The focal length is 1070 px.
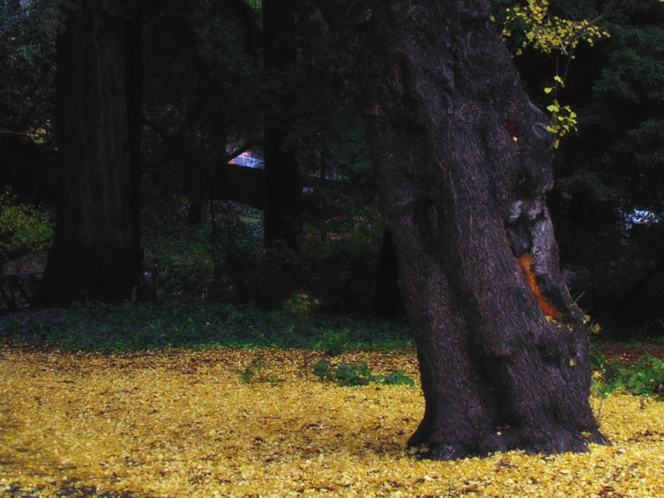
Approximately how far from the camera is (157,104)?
1528 centimetres

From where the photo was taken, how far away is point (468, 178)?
219 inches

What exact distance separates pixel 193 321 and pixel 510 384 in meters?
7.19

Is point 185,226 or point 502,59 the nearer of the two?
point 502,59

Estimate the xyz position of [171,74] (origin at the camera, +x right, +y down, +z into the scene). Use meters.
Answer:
(-2.25, -2.45, 14.84)

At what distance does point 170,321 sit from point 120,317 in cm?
65

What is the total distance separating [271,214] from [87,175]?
299 cm

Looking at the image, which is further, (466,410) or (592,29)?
(592,29)

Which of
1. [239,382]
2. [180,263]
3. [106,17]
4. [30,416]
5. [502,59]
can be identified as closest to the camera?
[502,59]

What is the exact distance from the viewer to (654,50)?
11.5 meters

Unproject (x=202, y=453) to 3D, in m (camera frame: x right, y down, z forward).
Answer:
(-0.70, 1.10, 6.01)

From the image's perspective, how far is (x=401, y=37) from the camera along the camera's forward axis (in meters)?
5.60

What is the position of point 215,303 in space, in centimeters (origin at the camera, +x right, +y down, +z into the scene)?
(-146, 67, 1367)

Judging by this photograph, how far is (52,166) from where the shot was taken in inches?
789

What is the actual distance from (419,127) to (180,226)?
19736 mm

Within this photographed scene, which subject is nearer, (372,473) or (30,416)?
(372,473)

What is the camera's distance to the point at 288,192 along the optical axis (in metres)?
15.3

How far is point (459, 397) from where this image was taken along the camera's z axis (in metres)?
5.72

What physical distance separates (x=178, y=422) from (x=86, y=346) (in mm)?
4493

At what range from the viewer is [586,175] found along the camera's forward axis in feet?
37.2

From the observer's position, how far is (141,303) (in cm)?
1331

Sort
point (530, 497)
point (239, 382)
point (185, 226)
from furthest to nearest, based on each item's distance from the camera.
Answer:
point (185, 226)
point (239, 382)
point (530, 497)

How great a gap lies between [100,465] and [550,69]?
8182 mm
